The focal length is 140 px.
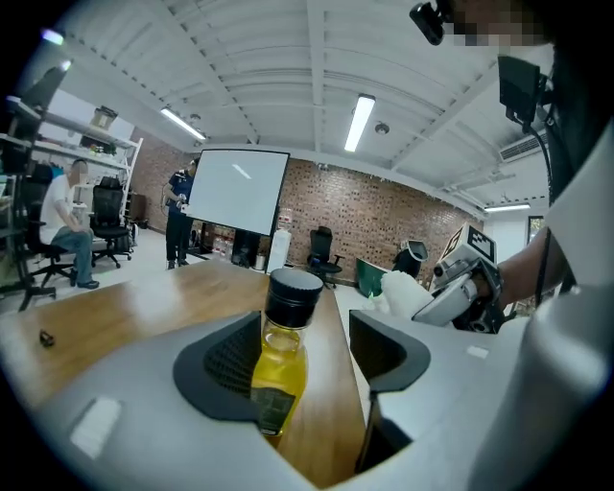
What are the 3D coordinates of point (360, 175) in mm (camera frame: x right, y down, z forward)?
(1179, -1510, 2955)

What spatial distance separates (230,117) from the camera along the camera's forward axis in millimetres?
2211

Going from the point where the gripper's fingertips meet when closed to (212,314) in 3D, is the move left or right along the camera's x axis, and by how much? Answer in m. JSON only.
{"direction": "left", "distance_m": 0.226}

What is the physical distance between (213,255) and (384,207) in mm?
3826

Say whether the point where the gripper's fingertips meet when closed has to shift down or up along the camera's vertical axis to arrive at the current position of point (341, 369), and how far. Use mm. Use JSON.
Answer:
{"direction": "down", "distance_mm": 181}

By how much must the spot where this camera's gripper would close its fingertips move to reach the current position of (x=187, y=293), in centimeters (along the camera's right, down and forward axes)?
(-32.8, 8.2, 20.1)

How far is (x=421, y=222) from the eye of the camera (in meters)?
2.89

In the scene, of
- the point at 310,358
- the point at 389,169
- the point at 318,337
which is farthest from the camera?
the point at 389,169

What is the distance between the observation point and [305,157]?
2.99 m

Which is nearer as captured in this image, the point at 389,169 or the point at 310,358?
the point at 310,358

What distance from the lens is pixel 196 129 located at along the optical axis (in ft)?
6.80

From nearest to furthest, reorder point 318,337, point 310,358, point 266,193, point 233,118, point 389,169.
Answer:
point 310,358 → point 318,337 → point 266,193 → point 233,118 → point 389,169

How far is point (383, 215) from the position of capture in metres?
2.96

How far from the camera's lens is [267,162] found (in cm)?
139.6

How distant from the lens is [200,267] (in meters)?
0.50

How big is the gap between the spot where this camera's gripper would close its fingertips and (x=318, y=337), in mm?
255

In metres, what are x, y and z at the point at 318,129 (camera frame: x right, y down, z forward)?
(0.194, -2.067, 2.231)

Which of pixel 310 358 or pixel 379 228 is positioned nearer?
pixel 310 358

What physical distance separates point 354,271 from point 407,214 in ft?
5.94

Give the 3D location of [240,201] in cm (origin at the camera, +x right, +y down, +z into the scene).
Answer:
(-72.0, -44.8, 144.3)

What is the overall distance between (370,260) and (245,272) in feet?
9.75

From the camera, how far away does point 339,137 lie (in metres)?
2.51

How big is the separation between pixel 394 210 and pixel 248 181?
9.843 ft

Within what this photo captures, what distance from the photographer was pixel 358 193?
117.31 inches

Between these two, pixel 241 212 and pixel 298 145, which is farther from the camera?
pixel 298 145

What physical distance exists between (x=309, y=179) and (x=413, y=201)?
2495 mm

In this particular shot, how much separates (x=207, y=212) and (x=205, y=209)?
4.7 cm
